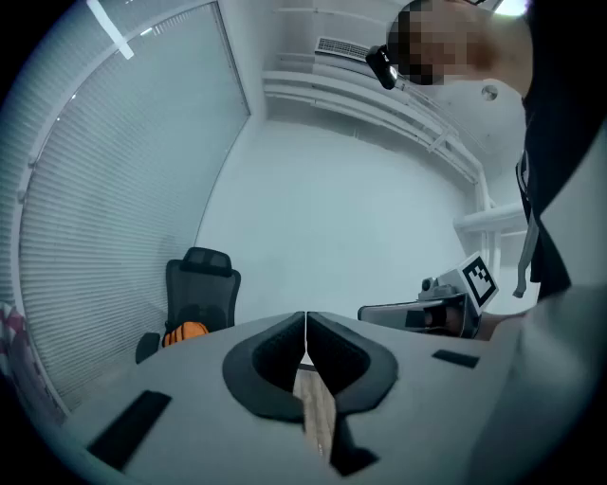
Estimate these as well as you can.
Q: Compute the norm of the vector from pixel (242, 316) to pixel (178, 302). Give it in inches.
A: I get 20.5 inches.
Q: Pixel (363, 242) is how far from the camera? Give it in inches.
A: It's about 49.7 inches away.
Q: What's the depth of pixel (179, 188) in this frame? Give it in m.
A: About 0.717 metres.
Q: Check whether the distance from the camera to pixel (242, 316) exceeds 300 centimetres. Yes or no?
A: No.
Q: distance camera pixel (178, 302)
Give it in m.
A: Pixel (178, 302) sits about 0.673 metres away.
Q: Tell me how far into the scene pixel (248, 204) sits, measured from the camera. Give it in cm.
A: Roughly 120.6 centimetres.
